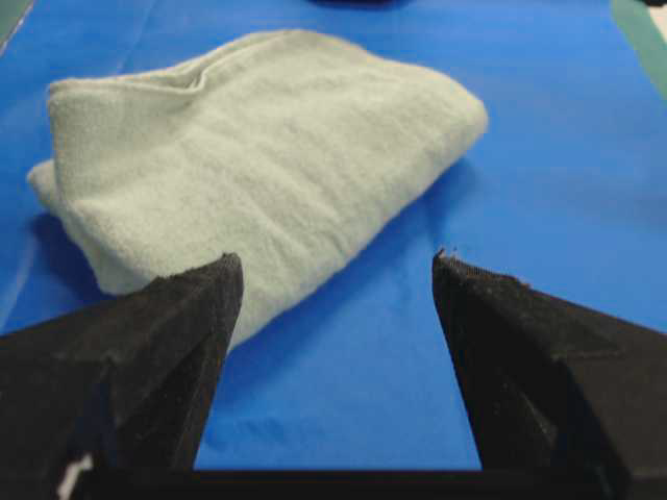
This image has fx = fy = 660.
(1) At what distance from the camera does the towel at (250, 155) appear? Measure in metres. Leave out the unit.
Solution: 0.436
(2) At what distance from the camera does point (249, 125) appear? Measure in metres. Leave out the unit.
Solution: 0.458
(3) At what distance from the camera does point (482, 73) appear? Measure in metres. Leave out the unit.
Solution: 0.620
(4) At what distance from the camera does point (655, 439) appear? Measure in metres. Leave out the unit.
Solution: 0.086
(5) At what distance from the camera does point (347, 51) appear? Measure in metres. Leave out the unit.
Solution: 0.531
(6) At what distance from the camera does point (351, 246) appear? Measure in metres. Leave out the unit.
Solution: 0.421
